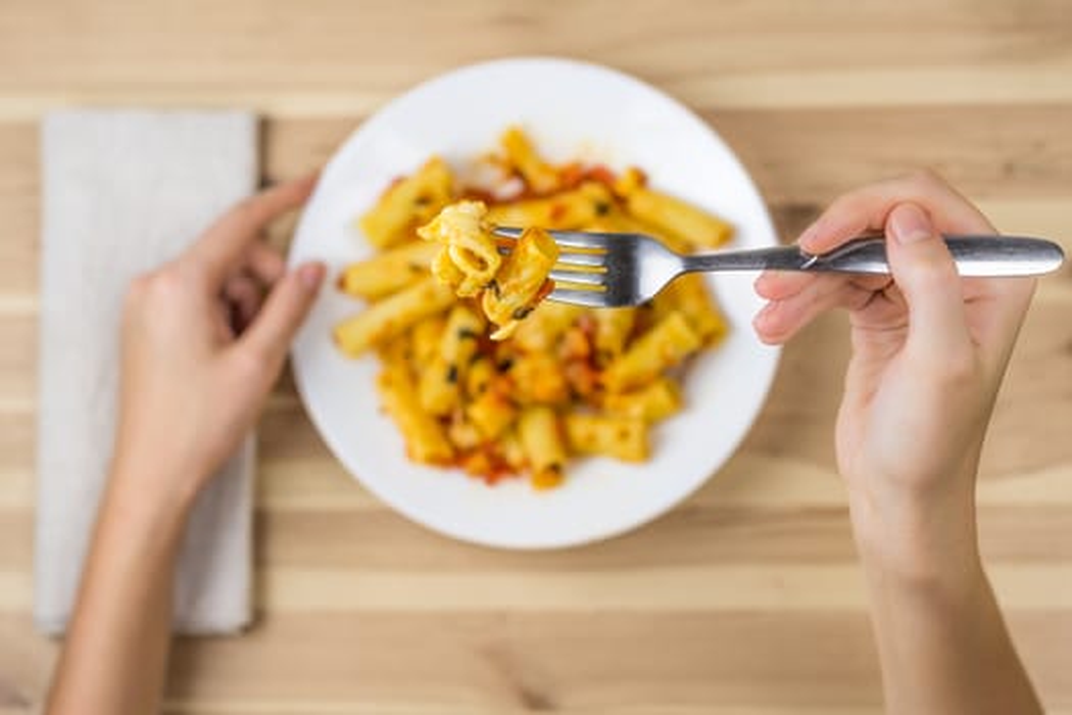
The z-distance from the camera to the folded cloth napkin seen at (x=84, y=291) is 85.1 centimeters.
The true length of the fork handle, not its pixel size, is 14.0 centimeters.
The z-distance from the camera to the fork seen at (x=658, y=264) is 68.8 centimeters.
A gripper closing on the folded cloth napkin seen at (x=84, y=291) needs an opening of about 11.4 centimeters.
